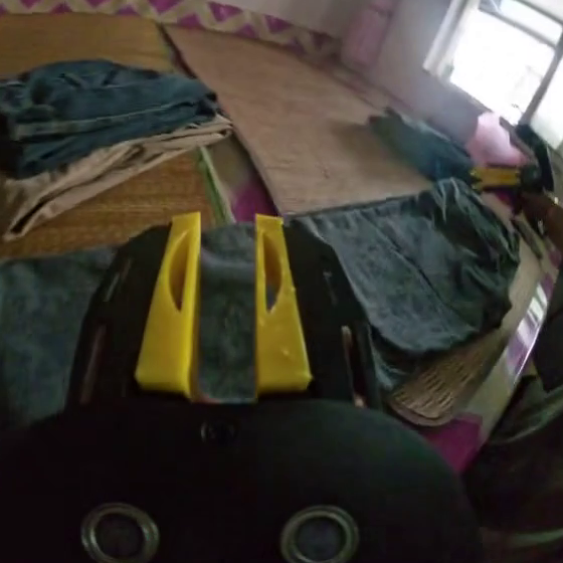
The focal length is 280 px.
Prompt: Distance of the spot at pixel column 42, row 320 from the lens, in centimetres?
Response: 19.1 centimetres

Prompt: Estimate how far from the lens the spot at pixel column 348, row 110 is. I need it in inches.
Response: 38.2 inches

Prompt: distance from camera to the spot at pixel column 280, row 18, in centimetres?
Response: 139.0 centimetres

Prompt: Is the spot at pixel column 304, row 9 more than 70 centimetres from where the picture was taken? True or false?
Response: True

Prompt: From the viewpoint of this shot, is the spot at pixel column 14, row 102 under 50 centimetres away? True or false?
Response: True

